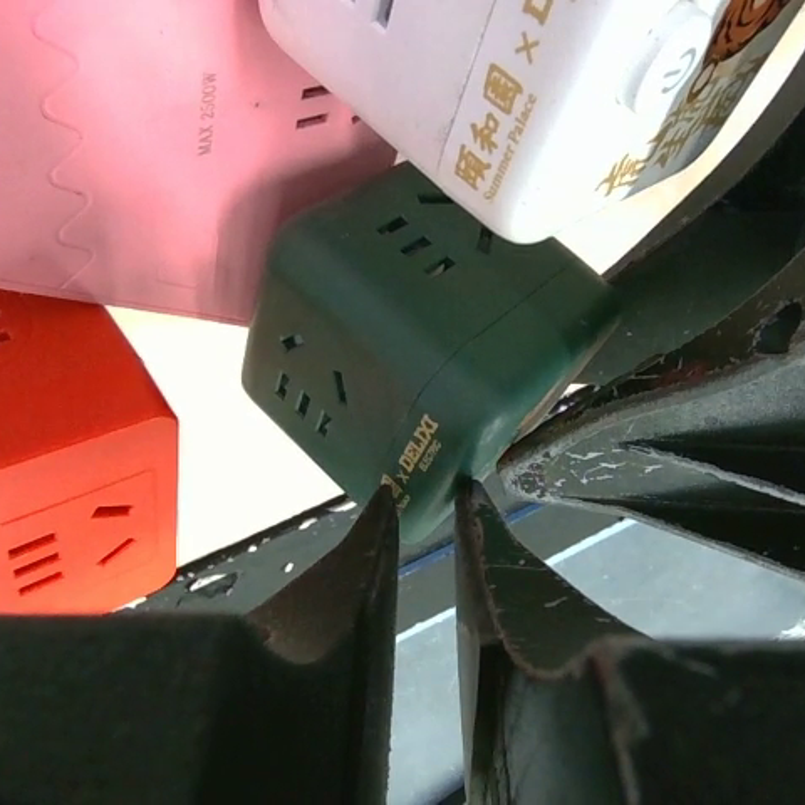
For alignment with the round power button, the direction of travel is right.
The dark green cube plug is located 3.8 centimetres from the end effector's fingertips.
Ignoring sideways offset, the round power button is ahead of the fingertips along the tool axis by 1.8 centimetres.
